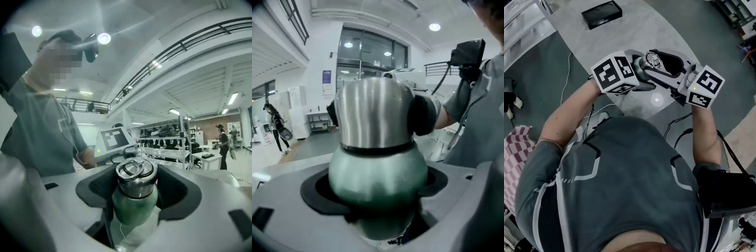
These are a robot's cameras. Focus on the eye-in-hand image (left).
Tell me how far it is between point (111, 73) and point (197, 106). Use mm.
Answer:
5265 mm
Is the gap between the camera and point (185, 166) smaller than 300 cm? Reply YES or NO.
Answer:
YES.
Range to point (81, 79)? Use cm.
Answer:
432.2 cm or so.
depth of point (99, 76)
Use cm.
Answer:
Roughly 417.0 cm from the viewpoint.
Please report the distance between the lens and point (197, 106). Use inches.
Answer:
Looks like 113.1 in.
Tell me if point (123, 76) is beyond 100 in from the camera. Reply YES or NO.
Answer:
YES.
